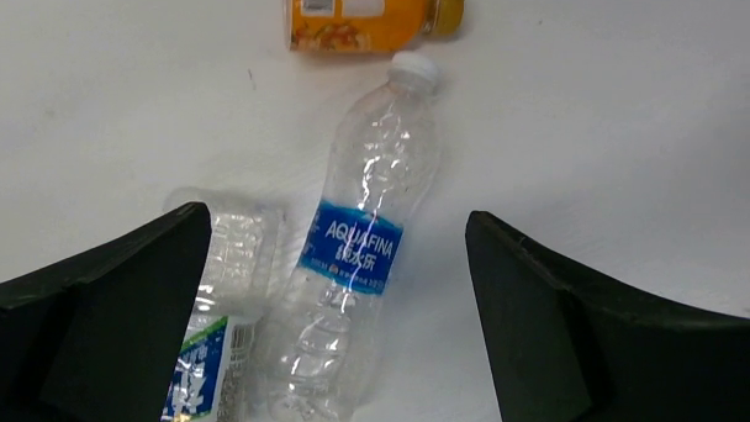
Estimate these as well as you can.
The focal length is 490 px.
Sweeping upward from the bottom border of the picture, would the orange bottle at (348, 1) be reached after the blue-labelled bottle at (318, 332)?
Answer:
yes
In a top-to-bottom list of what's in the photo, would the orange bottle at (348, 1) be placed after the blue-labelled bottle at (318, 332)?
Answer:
no
